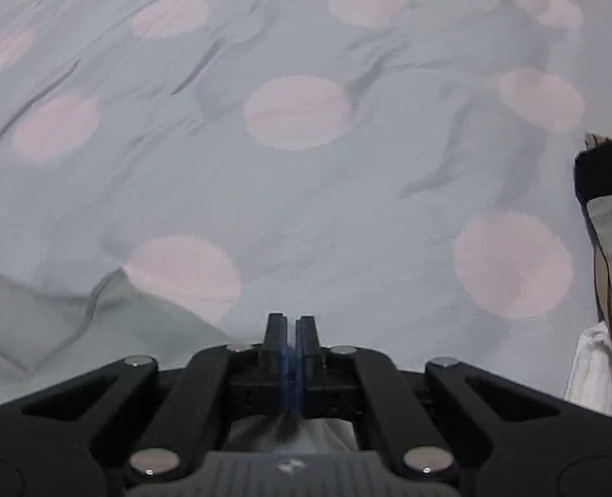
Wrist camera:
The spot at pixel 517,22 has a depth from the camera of 0.356 m.
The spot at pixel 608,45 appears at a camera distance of 0.342 m.
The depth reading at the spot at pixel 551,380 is 0.207 m.
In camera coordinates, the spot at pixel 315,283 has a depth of 0.242 m.
